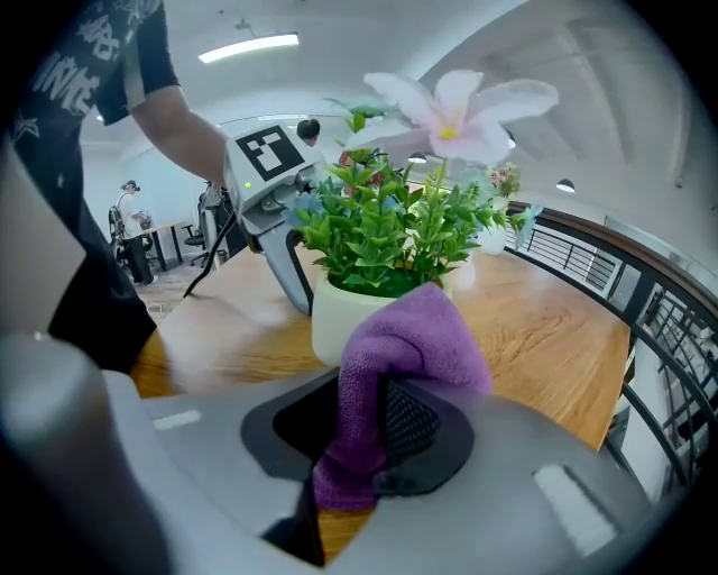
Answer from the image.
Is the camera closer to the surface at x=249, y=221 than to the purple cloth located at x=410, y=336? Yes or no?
no
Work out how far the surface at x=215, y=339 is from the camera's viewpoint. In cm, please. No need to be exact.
15cm
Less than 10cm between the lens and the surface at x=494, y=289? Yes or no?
no
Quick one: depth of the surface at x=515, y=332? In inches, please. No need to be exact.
7in
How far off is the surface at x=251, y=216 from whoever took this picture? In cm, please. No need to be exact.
14cm
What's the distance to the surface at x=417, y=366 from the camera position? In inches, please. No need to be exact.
3in
